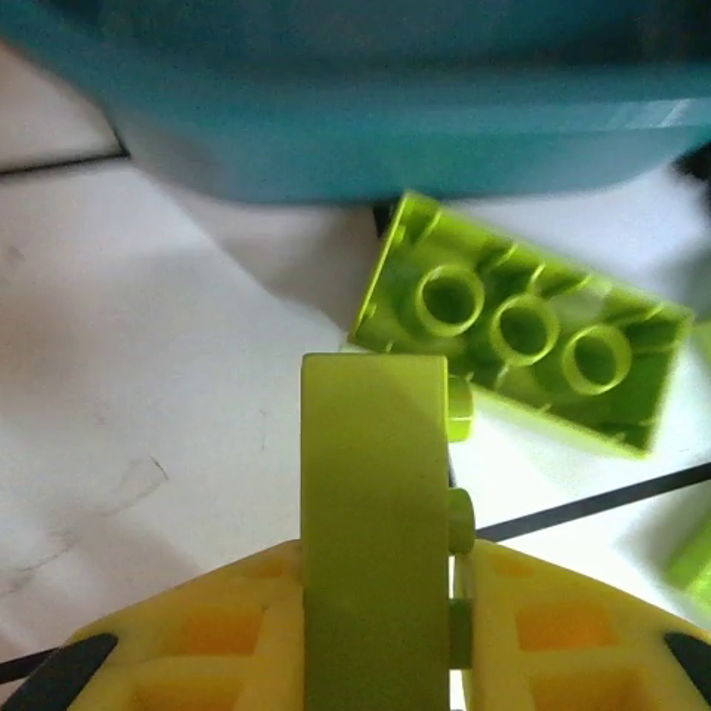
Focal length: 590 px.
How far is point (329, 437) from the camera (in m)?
0.08
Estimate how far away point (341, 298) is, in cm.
13.1
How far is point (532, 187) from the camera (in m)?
0.12
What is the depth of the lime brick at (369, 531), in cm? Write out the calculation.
Real size: about 2.4 cm
Opposite edges: (301, 531), (474, 531)
Apparent size = 474 - 301 = 173 px
Distance = focal length * real size / apparent size = 590 * 2.4 / 173 = 8.2 cm
